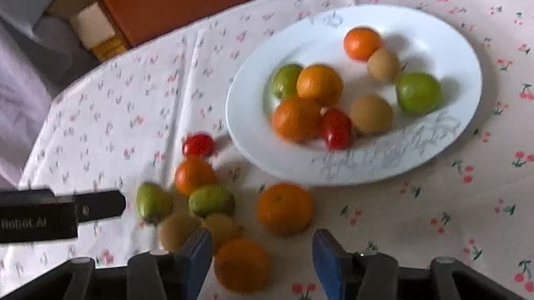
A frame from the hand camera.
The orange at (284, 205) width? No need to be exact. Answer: approx. 3 cm
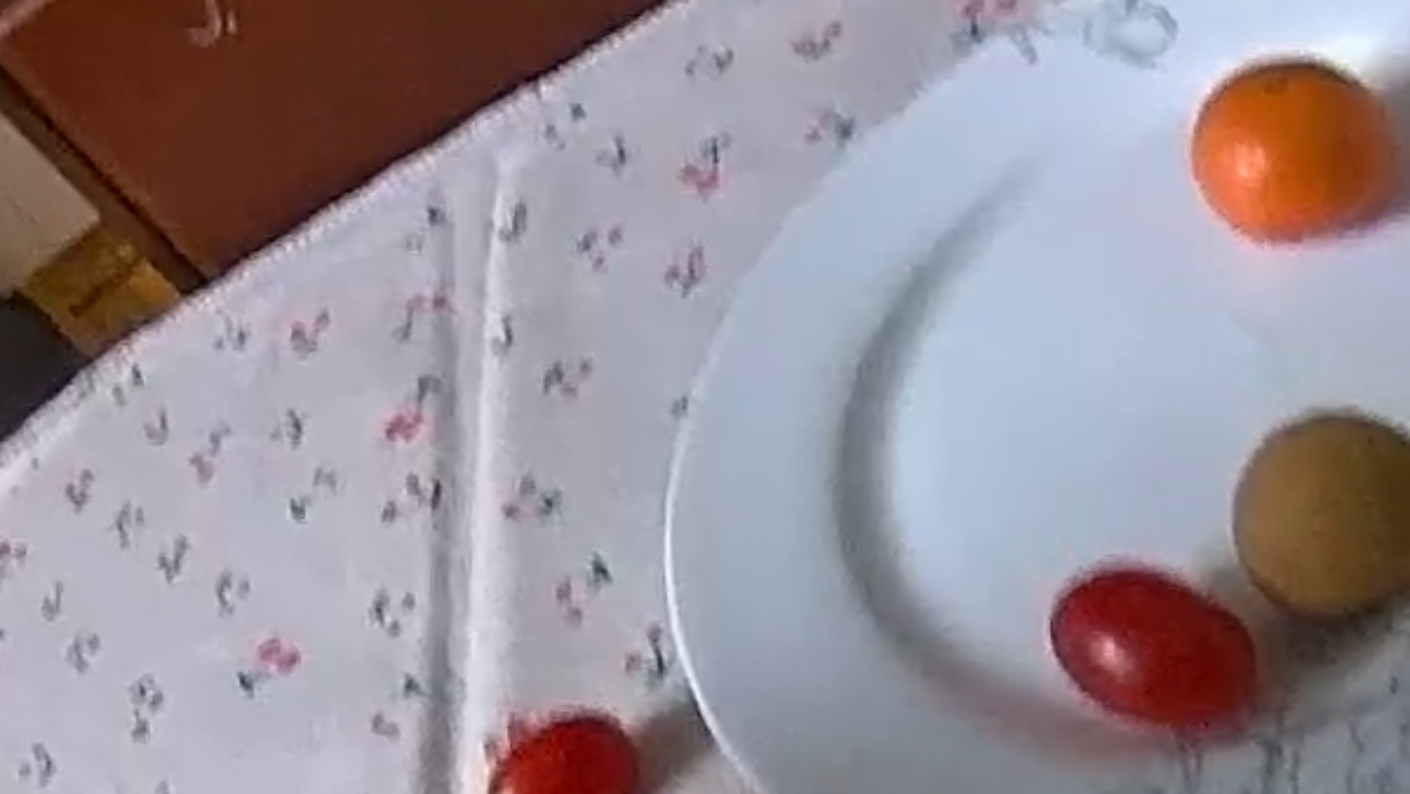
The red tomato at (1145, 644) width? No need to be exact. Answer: approx. 2 cm
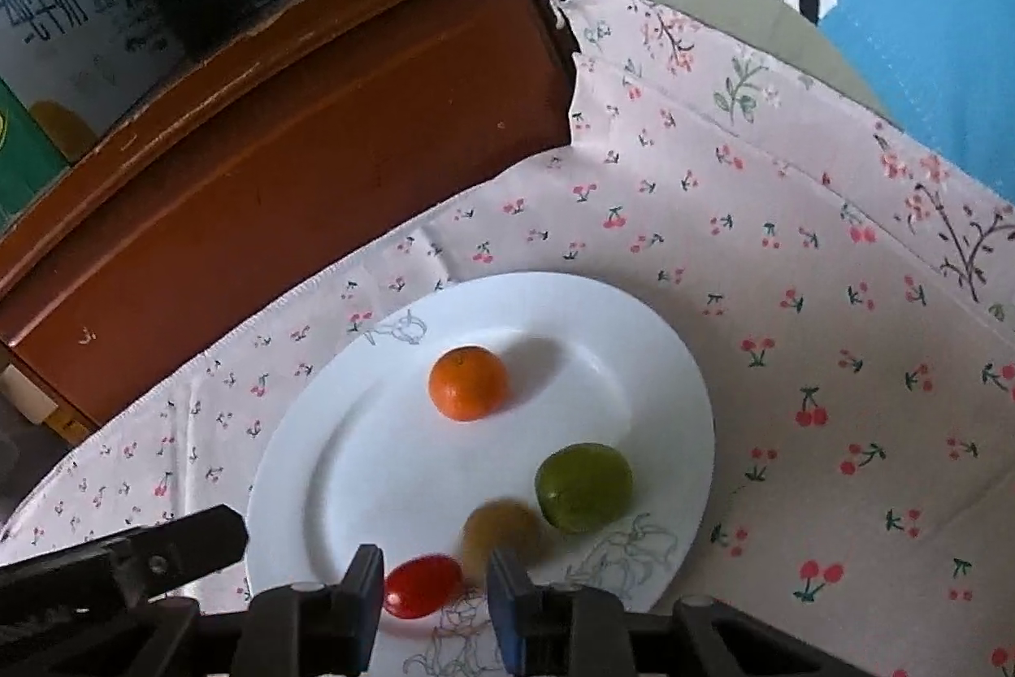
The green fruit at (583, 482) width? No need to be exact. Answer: approx. 3 cm
